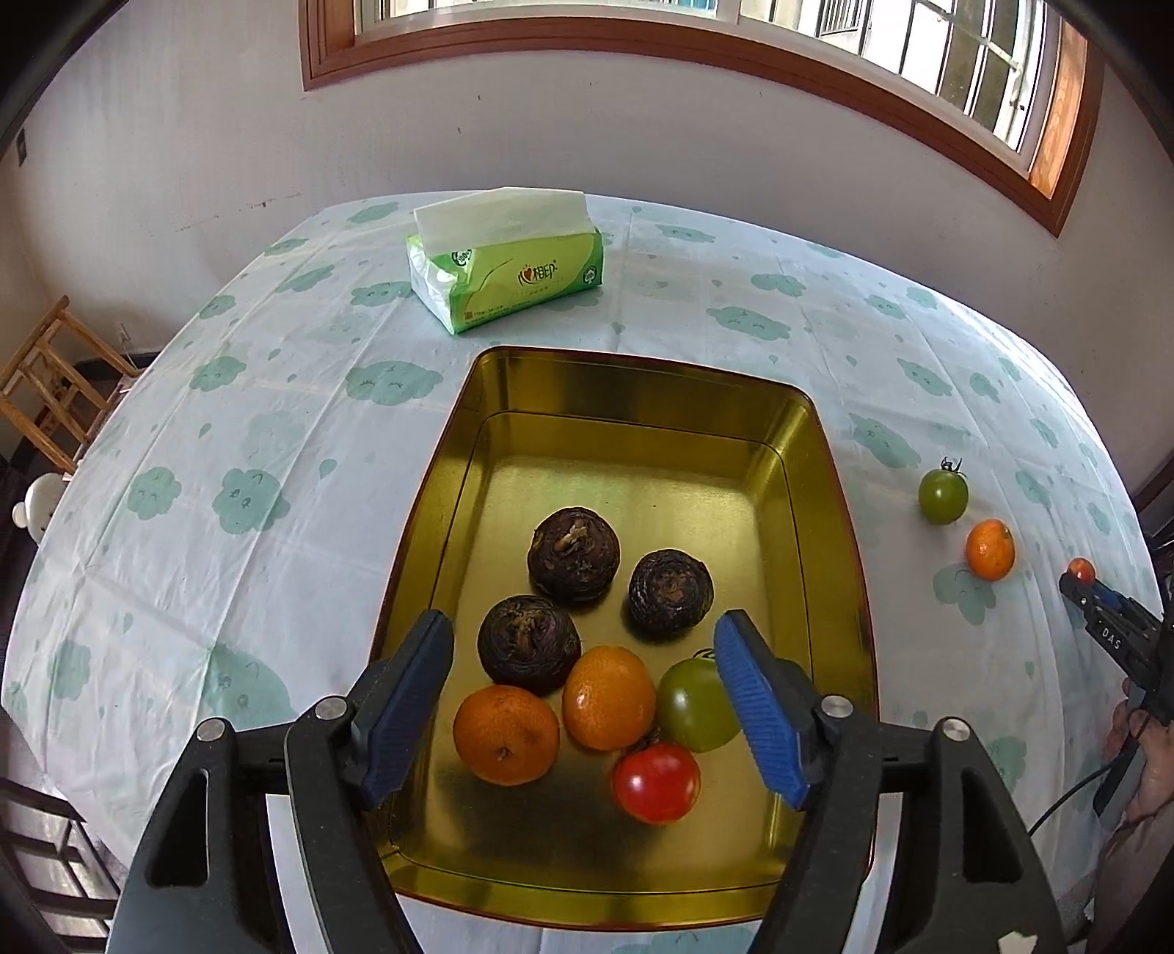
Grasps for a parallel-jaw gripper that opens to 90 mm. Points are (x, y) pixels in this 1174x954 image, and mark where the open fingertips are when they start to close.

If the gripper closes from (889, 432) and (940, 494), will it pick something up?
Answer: No

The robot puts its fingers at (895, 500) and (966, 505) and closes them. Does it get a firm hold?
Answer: Yes

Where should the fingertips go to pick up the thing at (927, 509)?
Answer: [[909, 472], [960, 538]]

